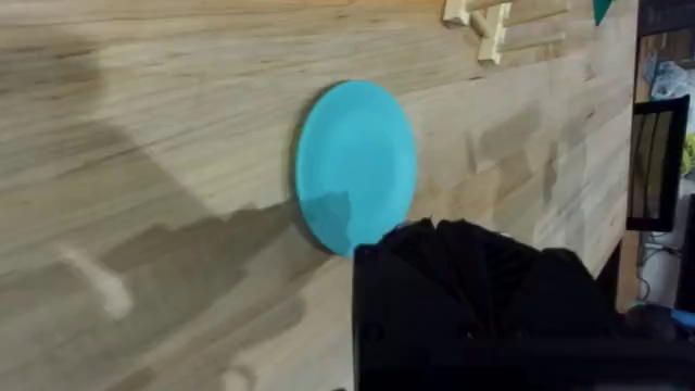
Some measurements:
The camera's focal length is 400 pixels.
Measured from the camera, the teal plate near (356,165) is 0.261m away.
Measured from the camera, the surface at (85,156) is 0.156m away.
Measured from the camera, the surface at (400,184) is 0.293m away.
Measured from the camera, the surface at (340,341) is 0.271m away.
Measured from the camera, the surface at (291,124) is 0.225m away.
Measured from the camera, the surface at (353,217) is 0.264m away.
